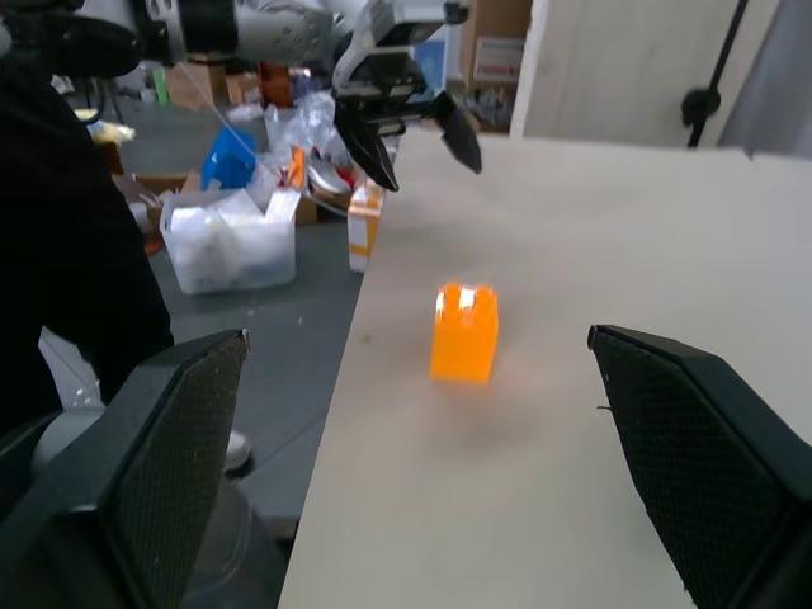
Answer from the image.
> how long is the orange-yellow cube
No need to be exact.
approximately 5 cm
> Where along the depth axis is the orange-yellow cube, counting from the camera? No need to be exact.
approximately 24 cm
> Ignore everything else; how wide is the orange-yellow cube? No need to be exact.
approximately 3 cm
